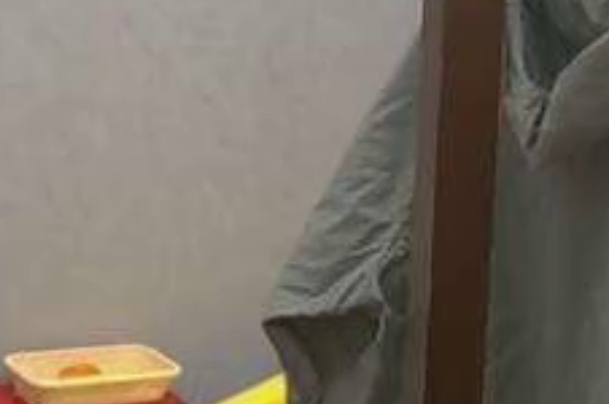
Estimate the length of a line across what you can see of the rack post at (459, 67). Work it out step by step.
Real size ~ 4.2 cm
Edge pixels: (423, 66), (498, 69)
Apparent size = sqrt((498 - 423)**2 + (69 - 66)**2) = 75 px
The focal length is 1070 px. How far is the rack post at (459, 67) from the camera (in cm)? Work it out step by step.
Depth = focal length * real size / apparent size = 1070 * 4.2 / 75 = 59.9 cm
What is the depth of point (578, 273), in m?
0.617
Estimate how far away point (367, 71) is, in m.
2.386
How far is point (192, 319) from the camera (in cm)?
222.2
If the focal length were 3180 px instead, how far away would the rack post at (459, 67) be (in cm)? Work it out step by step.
Depth = focal length * real size / apparent size = 3180 * 4.2 / 75 = 178.1 cm
